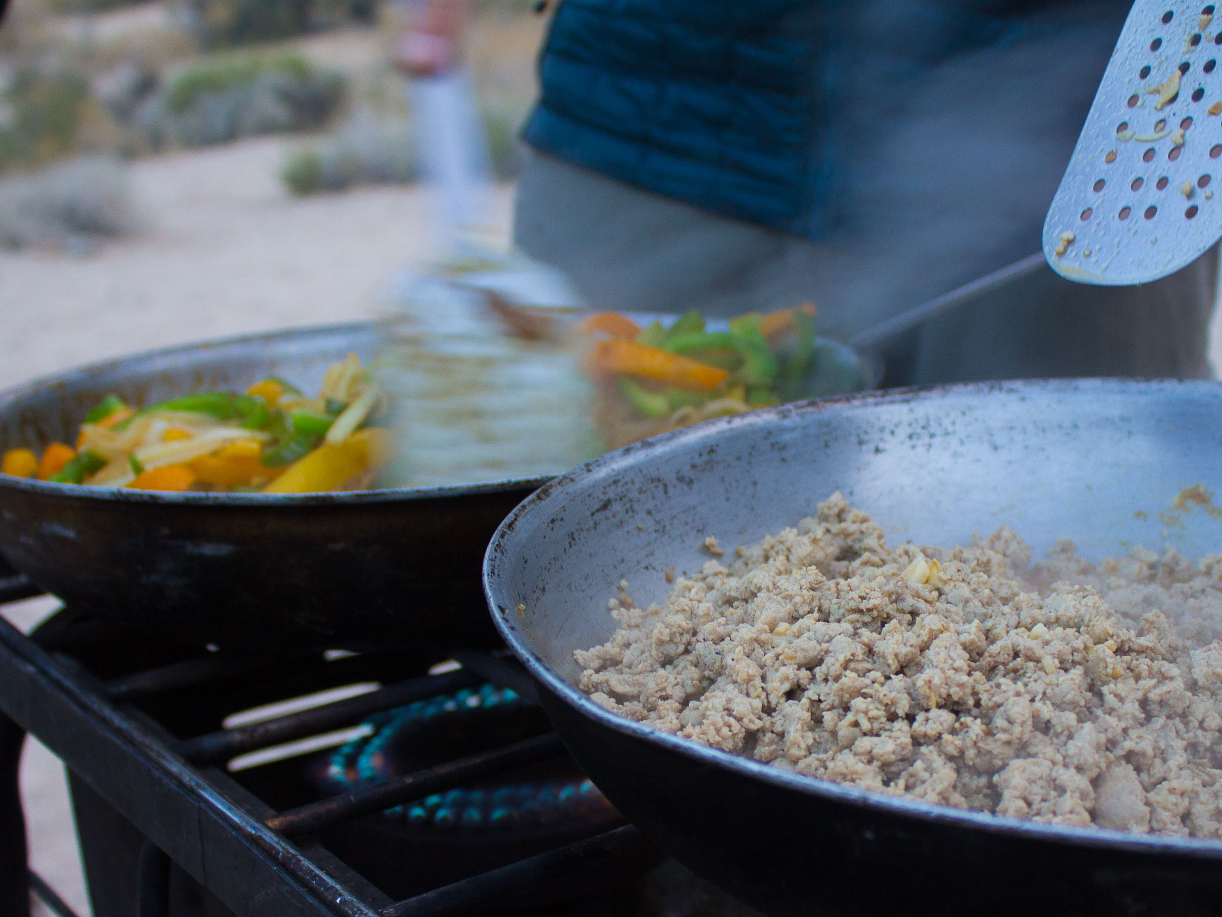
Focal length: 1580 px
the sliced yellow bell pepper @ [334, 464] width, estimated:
1.7cm
